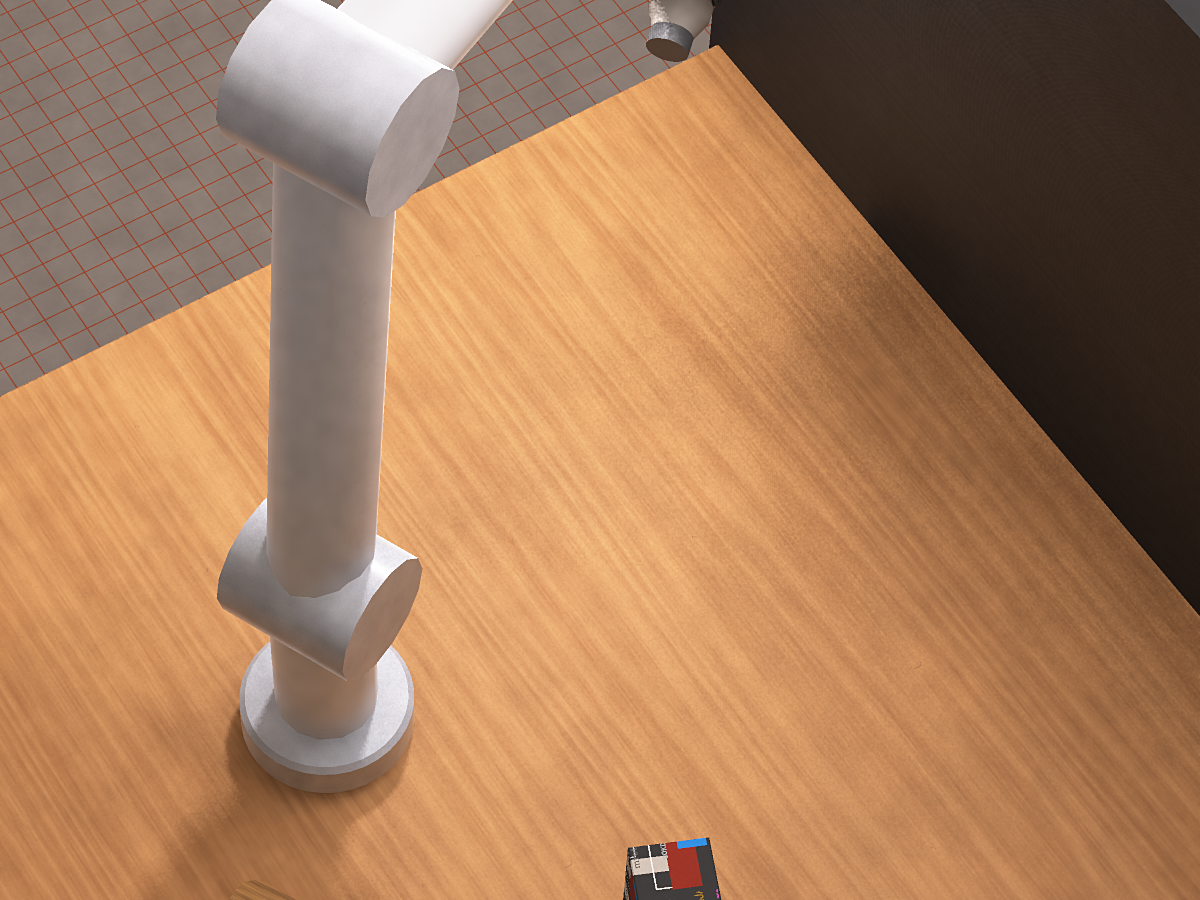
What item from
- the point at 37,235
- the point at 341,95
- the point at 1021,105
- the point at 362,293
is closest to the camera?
the point at 341,95

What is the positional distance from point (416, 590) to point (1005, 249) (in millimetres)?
524

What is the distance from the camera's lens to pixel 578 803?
248.8 centimetres

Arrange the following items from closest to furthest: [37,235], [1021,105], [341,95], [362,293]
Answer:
[341,95]
[362,293]
[1021,105]
[37,235]

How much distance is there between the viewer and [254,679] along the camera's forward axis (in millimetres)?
2493

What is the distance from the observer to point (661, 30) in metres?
2.41

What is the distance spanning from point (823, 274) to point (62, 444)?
1.949ft

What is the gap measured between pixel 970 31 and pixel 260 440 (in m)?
0.60

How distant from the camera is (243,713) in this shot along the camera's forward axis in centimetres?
248.0

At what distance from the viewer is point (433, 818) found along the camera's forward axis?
97.54 inches

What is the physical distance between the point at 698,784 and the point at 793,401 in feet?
1.09

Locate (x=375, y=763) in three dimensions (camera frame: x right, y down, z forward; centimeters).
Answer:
(-15.6, 21.7, 246.9)

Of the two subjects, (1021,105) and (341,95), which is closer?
(341,95)

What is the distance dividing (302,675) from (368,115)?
573 millimetres

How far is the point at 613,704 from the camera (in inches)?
99.67

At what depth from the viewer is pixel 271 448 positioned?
87.61 inches

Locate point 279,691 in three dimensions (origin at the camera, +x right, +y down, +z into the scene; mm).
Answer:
(-220, 166, 2445)

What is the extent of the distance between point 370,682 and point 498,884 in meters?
0.17

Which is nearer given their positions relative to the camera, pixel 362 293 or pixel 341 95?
pixel 341 95

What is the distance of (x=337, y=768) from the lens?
2.46 metres

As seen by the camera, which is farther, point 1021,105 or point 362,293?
point 1021,105

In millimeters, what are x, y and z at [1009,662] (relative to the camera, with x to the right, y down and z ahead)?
(294, 153, 2562)

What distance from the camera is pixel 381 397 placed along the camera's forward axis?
2.18 m
